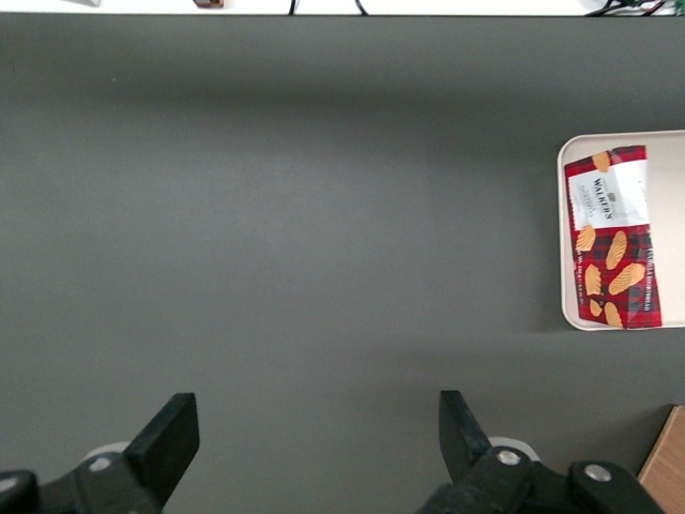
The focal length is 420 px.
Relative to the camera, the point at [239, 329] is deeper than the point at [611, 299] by 9.4 centimeters.
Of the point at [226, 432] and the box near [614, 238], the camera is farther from the point at [226, 432].
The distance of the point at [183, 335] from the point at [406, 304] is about 32.2 centimeters.
